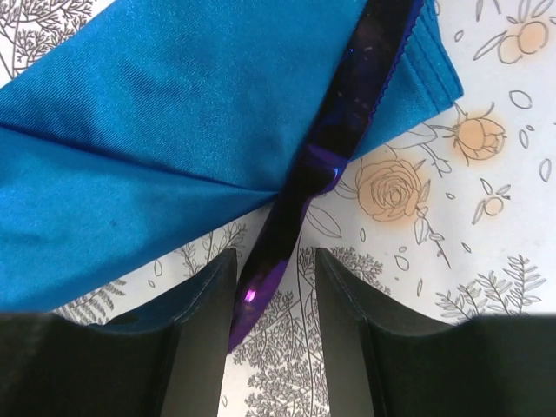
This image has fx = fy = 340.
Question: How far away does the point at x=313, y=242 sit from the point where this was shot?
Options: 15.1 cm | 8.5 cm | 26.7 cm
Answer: 15.1 cm

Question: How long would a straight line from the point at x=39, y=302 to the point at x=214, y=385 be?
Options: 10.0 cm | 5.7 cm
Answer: 10.0 cm

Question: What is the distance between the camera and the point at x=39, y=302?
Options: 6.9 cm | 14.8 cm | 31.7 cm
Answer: 14.8 cm

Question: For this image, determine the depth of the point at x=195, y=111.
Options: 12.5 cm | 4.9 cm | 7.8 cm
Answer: 12.5 cm

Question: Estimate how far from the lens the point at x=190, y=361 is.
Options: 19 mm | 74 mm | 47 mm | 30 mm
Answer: 74 mm

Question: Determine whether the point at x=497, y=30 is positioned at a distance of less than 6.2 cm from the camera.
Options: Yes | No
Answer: No

